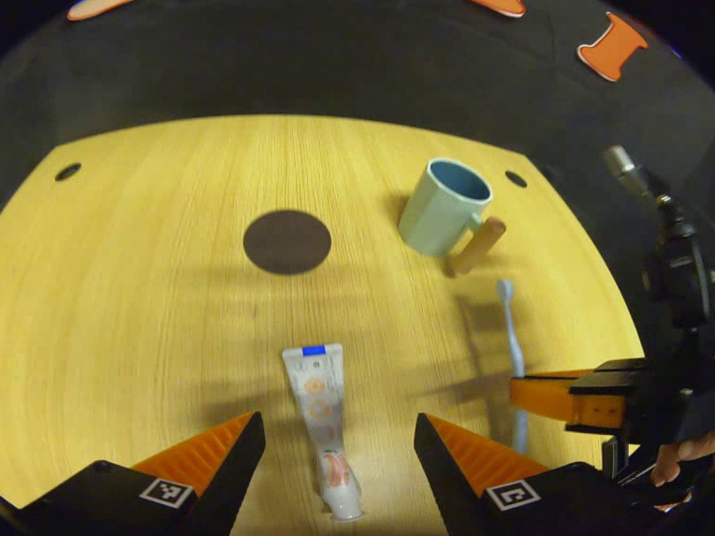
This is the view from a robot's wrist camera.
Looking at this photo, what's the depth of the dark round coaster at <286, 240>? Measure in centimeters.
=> 31.2 centimeters
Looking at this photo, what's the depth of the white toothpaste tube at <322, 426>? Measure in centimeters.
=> 21.0 centimeters
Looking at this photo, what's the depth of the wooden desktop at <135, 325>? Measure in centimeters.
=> 23.0 centimeters
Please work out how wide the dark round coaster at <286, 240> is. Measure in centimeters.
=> 9.6 centimeters
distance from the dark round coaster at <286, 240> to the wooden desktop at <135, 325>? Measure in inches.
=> 7.3 inches
